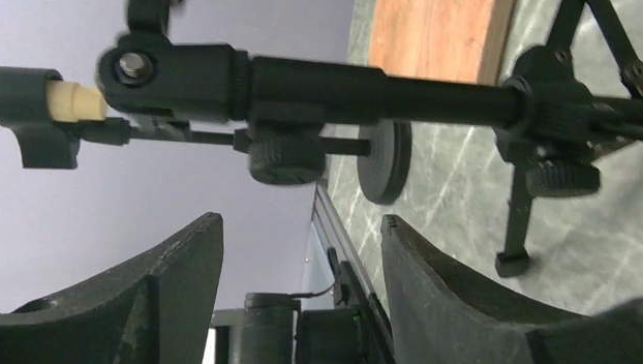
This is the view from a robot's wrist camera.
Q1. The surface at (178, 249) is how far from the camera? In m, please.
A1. Maybe 0.106 meters.

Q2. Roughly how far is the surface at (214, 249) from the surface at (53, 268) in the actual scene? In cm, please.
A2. About 68.0 centimeters apart.

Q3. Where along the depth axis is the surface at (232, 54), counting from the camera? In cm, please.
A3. Its depth is about 13.0 centimeters.

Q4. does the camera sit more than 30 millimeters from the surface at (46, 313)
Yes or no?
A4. yes

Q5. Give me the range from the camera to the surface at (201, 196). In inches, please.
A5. Depth: 27.2 inches.

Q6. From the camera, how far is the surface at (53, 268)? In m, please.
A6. 0.687 meters from the camera.

